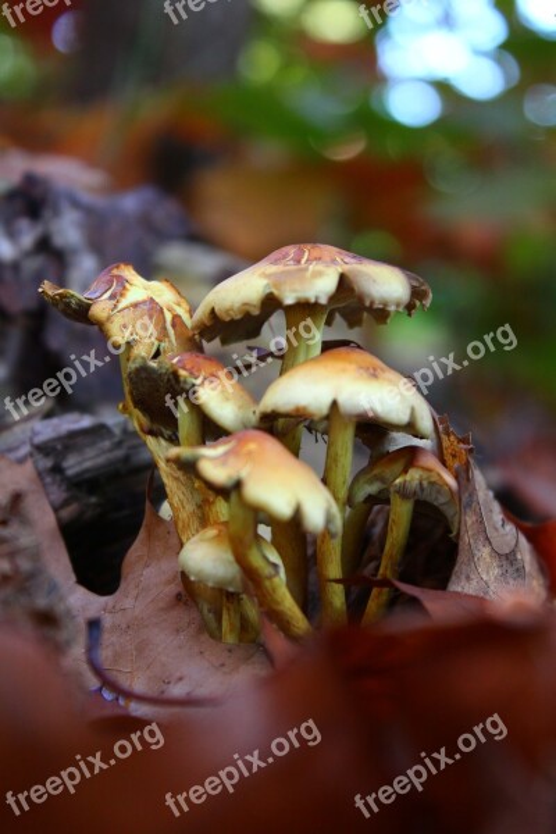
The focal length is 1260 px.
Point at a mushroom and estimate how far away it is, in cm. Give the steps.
Position in the image: (148, 337)
Edges: (114, 267), (217, 637)
Size in pixels = √((217 − 114)² + (637 − 267)²) = 384 px
Real size ≈ 8.7 cm
Distance from the camera = focal length × real size / size in pixels = 1260 × 8.7 / 384 = 28.5 cm
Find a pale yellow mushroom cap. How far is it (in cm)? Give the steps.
Position in the image: (306, 288)
Edges: (200, 305), (417, 277)
Size in pixels = √((417 − 200)² + (305 − 277)²) = 219 px
Real size ≈ 4.6 cm
Distance from the camera = focal length × real size / size in pixels = 1260 × 4.6 / 219 = 26.5 cm
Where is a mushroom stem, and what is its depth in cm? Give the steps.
Position in the image: (339, 495)
Edges: (328, 623), (337, 406)
Size in pixels = √((337 − 328)² + (623 − 406)²) = 217 px
Real size ≈ 4.7 cm
Distance from the camera = focal length × real size / size in pixels = 1260 × 4.7 / 217 = 27.3 cm
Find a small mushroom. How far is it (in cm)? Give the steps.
Position in the image: (345, 406)
Edges: (328, 620), (350, 348)
Size in pixels = √((350 − 328)² + (620 − 348)²) = 273 px
Real size ≈ 5.4 cm
Distance from the camera = focal length × real size / size in pixels = 1260 × 5.4 / 273 = 24.9 cm
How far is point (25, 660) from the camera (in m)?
0.21
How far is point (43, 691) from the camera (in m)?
0.21
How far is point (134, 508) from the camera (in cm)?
33.9
